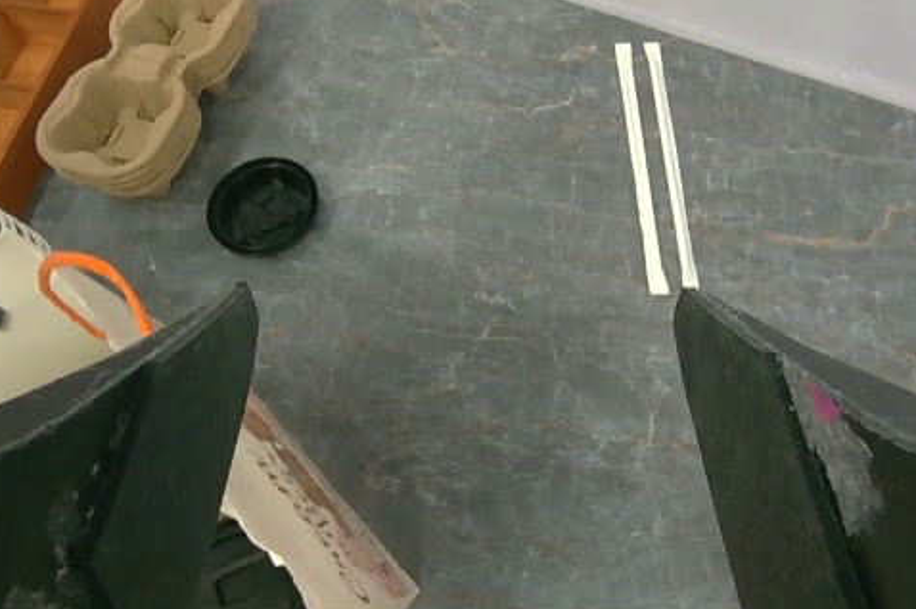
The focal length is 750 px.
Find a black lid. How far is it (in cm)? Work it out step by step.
Location: (267, 203)
Edges: (207, 205), (317, 205)
Size in the image = 317 − 207 = 110 px
True size ≈ 9.0 cm
Depth = focal length × true size ÷ size in the image = 750 × 9.0 ÷ 110 = 61.4 cm
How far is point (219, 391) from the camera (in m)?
0.127
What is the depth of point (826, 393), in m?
0.090
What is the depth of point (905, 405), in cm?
8.8
